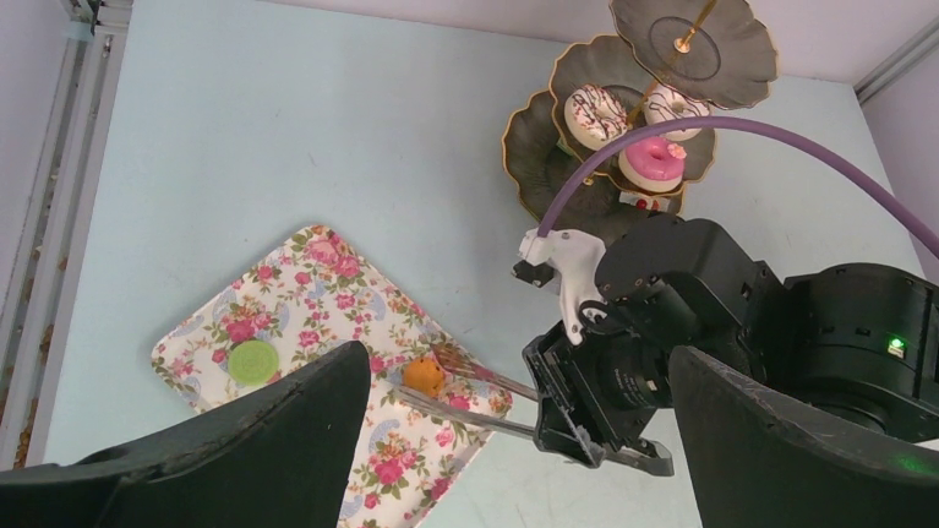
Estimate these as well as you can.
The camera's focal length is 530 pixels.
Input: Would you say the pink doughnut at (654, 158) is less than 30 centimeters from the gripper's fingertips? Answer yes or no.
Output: No.
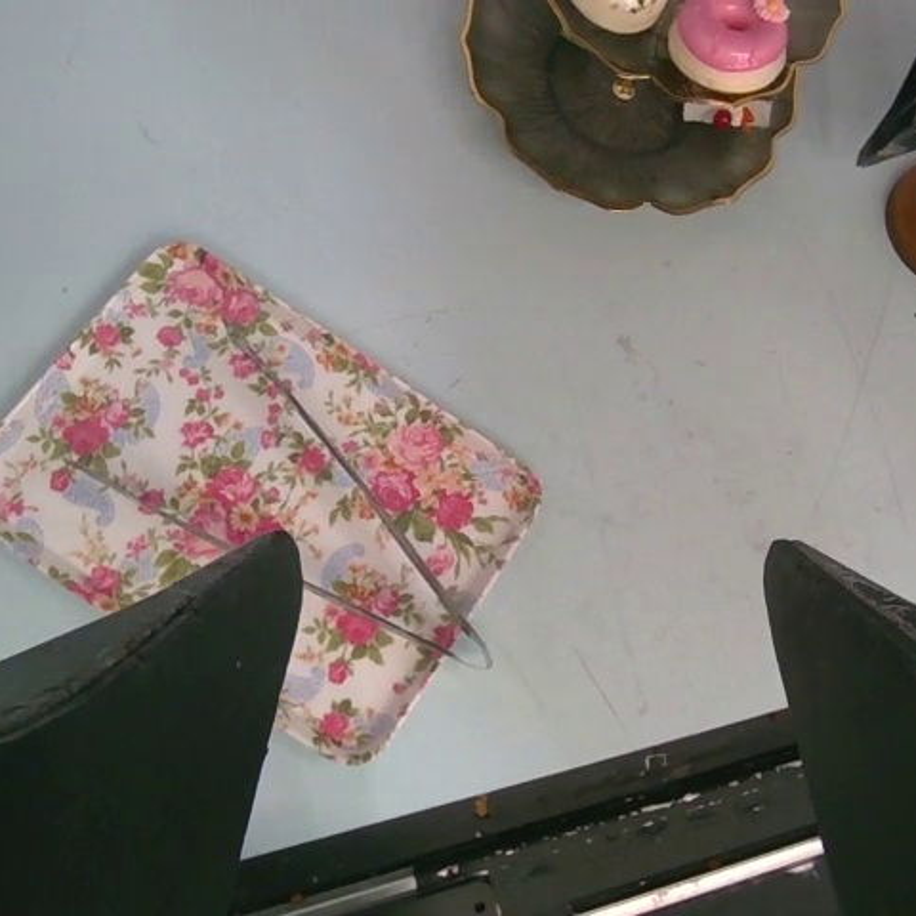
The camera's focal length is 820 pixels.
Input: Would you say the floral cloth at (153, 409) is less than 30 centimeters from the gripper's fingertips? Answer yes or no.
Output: No.
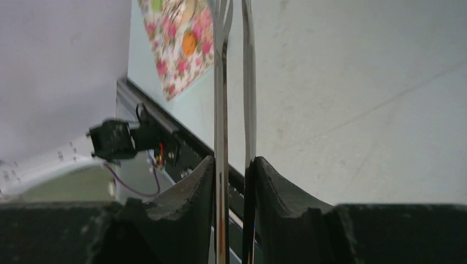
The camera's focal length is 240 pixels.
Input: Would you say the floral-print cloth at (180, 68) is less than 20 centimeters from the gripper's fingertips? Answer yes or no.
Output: No.
